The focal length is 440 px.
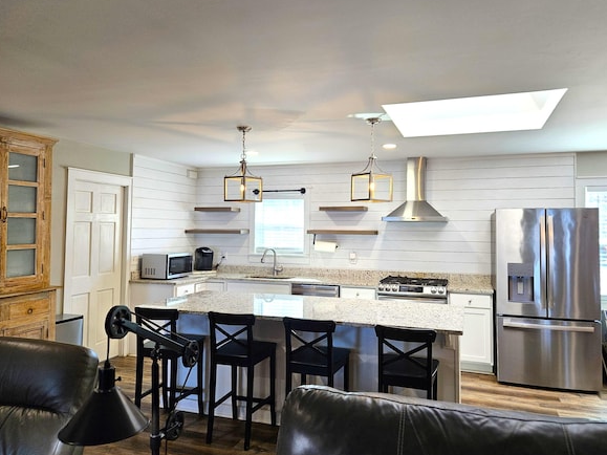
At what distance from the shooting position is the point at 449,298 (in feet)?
16.3

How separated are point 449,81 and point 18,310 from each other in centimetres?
362

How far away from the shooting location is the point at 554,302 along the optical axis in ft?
14.7

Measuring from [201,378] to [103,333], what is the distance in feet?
7.14

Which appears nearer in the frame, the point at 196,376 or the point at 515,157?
the point at 196,376

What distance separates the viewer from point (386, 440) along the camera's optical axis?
1.35m

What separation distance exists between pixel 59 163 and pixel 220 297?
222cm

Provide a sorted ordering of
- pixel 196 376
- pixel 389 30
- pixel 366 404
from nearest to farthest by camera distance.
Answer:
pixel 366 404
pixel 389 30
pixel 196 376

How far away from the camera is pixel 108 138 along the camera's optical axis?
4548mm

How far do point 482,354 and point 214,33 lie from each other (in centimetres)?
439

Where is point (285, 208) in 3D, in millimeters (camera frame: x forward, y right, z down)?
(6384, -256, -282)

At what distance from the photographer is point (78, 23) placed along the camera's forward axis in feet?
6.46

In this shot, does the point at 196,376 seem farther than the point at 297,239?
No

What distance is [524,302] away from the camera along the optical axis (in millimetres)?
4568

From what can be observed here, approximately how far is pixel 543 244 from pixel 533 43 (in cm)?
295

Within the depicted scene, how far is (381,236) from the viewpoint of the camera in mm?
5857

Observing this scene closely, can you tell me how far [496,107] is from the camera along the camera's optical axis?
13.2 ft

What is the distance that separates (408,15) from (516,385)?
4118mm

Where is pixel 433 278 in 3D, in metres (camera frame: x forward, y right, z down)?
(5.52, 1.63, 0.64)

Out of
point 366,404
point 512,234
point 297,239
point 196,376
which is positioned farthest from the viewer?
point 297,239

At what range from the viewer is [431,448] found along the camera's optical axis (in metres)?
1.30

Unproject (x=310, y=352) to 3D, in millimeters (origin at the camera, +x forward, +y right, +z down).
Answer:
(3229, 55, 911)

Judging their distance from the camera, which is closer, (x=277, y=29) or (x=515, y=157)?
(x=277, y=29)
